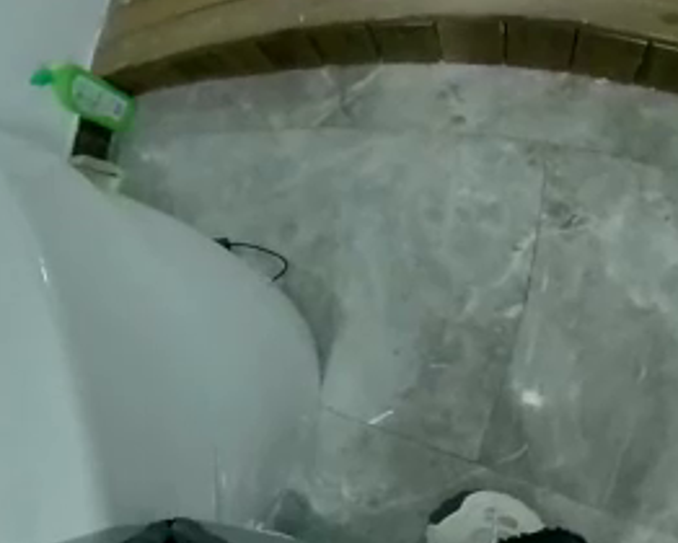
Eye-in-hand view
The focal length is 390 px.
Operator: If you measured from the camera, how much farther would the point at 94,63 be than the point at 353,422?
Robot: 15.2 cm behind.
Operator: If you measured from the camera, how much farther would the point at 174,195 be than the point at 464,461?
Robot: 20.0 cm behind.
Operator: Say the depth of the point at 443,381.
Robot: Approximately 53.2 cm.
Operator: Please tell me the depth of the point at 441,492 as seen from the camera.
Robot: 50.4 cm, roughly.
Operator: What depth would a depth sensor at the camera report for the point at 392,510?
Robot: About 51.3 cm from the camera.
